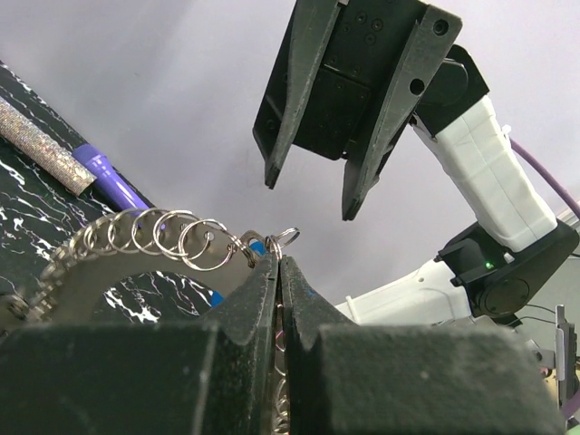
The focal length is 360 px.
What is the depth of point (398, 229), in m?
0.691
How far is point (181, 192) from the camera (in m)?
0.698
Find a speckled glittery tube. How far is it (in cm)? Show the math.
Position in the image: (19, 130)
Opposite edges: (32, 158), (49, 137)
Apparent size = √((49 - 32)² + (158 - 137)²) = 27 px
Physical size ≈ 3.8 cm
Depth = focal length · physical size / apparent size = 360 · 3.8 / 27 = 50.7 cm
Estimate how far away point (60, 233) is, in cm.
45.5
